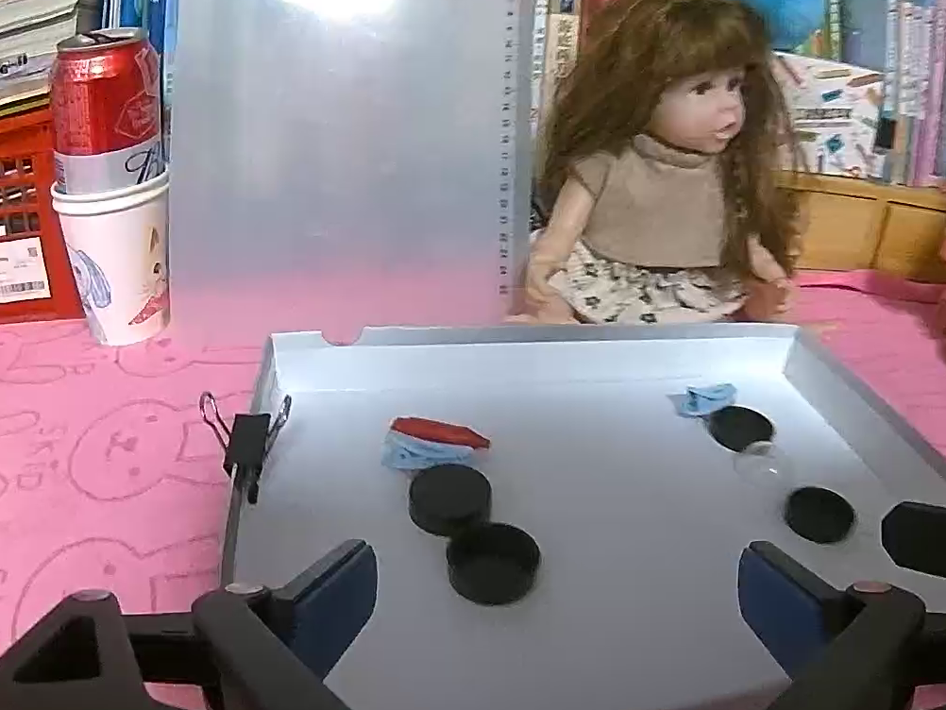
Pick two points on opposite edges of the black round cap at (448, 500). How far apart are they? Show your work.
Actual size ≈ 3.2 cm
Edge pixels: (409, 500), (491, 500)
Apparent size = 491 - 409 = 82 px
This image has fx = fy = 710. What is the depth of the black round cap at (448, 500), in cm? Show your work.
Depth = focal length × actual size / apparent size = 710 × 3.2 / 82 = 27.7 cm
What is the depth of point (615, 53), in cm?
38.0
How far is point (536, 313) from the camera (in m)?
0.42
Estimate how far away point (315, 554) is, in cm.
24.8
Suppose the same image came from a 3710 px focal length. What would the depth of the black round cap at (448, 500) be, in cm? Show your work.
Depth = focal length × actual size / apparent size = 3710 × 3.2 / 82 = 144.8 cm
